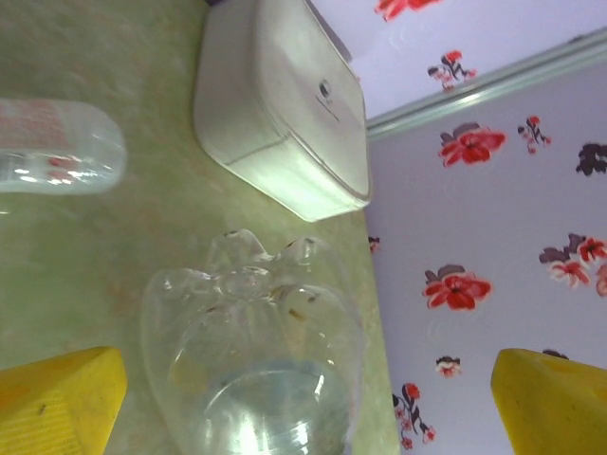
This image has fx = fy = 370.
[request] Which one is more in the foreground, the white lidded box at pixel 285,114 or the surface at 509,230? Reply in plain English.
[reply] Going with the white lidded box at pixel 285,114.
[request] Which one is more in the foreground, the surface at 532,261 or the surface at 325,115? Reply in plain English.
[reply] Going with the surface at 325,115.
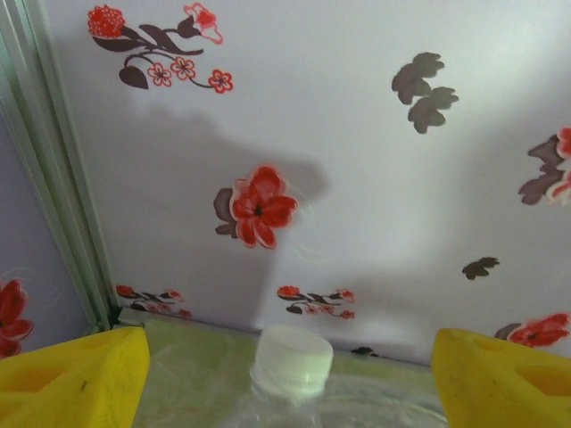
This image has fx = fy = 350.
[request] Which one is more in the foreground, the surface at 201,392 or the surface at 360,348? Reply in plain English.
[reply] Going with the surface at 201,392.
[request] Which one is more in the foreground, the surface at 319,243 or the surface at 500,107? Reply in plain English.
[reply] Going with the surface at 500,107.
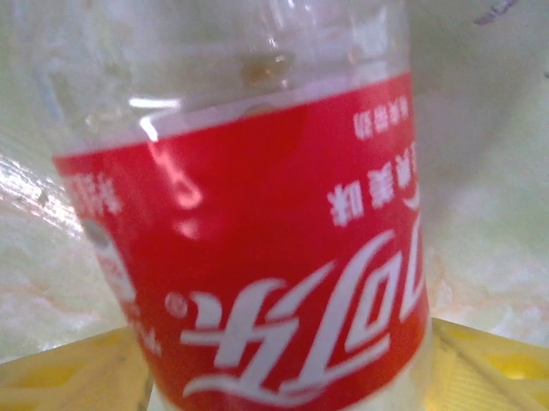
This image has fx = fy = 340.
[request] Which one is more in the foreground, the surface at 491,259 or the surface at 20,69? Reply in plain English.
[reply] Going with the surface at 20,69.
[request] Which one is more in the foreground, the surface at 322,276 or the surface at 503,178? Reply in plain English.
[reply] Going with the surface at 322,276.
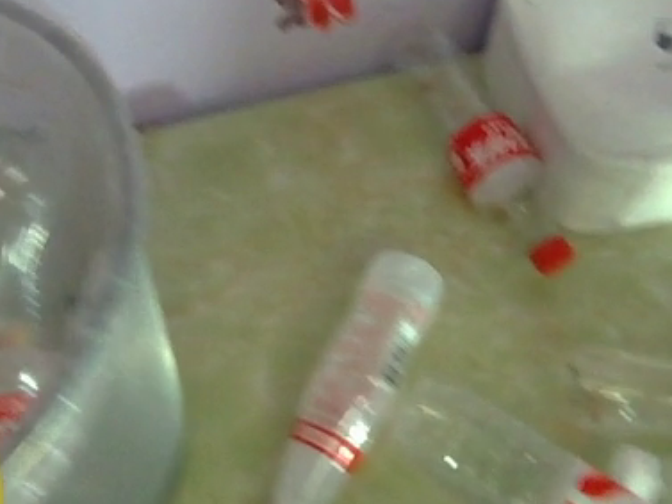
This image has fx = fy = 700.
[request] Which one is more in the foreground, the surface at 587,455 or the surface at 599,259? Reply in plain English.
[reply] Going with the surface at 587,455.
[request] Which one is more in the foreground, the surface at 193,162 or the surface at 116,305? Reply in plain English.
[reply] Going with the surface at 116,305.
